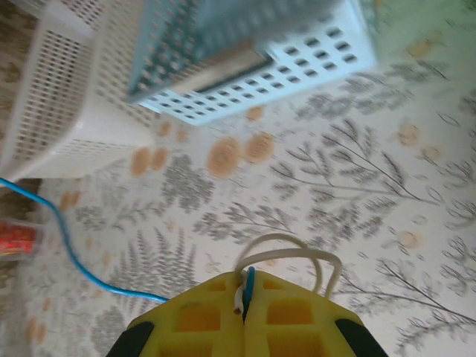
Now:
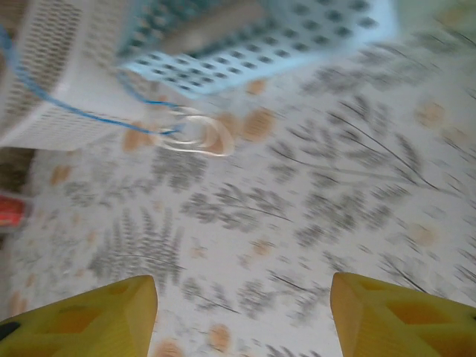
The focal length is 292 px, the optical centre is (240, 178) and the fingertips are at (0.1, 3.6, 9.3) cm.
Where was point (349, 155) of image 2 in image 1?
[343, 173]
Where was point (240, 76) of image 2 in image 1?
[240, 105]
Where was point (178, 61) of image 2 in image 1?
[184, 95]
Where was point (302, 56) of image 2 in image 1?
[295, 86]
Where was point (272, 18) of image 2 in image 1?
[268, 59]
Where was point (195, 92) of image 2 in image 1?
[198, 120]
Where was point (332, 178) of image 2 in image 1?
[329, 193]
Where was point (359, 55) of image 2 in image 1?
[345, 84]
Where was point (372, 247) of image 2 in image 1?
[368, 253]
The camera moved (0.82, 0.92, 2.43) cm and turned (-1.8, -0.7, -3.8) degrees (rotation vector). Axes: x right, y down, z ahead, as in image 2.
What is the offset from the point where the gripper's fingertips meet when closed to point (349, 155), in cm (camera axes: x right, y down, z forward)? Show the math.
In image 1: (343, 173)
Lens distortion: small
Corrected for the turn = (343, 173) rotated by (1.8, 0.7, 3.8) degrees = (348, 171)
Disparity in y = 171 - 155 = 16 px
Pixels from centre = 171 - 178 = -7 px
Depth = (focal length * move down - pixels from centre * move ahead) / disparity = (292 * 0.92 - (-7) * 2.43) / 16 = (268.64 - (-17.01)) / 16 = 285.65 / 16 = 17.9 cm
Right of the camera = (x - centre x) * depth / focal length = (349 - 240) * 17.9 / 292 = 6.7 cm
Down from the camera = (y - centre y) * depth / focal length = (155 - 178) * 17.9 / 292 = -1.4 cm
From the fingertips = (right, down, depth) - fingertips = (6.7, -1.4, 17.9) - (0.1, 3.6, 9.3) = (6.6, -5.0, 8.6) cm
Between the fingers? no
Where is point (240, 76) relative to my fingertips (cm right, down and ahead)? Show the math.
In image 1: (240, 105)
Lens distortion: small
Corrected for the turn = (240, 105) rotated by (1.8, 0.7, 3.8) degrees = (249, 95)
Disparity in y = 95 - 76 = 19 px
Pixels from centre = 95 - 178 = -83 px
Depth = (focal length * move down - pixels from centre * move ahead) / disparity = (292 * 0.92 - (-83) * 2.43) / 19 = (268.64 - (-201.69)) / 19 = 470.33 / 19 = 24.8 cm
Right of the camera = (x - centre x) * depth / focal length = (240 - 240) * 24.8 / 292 = 0.0 cm
Down from the camera = (y - centre y) * depth / focal length = (76 - 178) * 24.8 / 292 = -8.7 cm
From the fingertips = (right, down, depth) - fingertips = (0.0, -8.7, 24.8) - (0.1, 3.6, 9.3) = (-0.1, -12.3, 15.5) cm
Between the fingers? no
